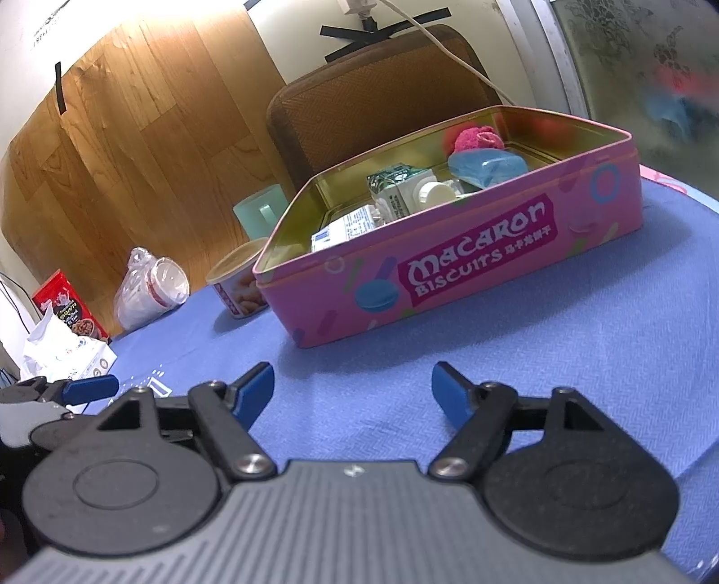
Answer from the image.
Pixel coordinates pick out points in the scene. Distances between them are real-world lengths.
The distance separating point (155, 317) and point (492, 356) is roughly 21 in.
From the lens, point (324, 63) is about 16 in away.
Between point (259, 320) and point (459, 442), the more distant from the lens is point (259, 320).
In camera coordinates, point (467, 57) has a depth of 15 in.
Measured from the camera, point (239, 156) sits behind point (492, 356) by 12 in.
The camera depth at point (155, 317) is 19 in.
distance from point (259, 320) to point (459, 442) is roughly 11 in
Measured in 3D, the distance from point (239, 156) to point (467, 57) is 15 in.
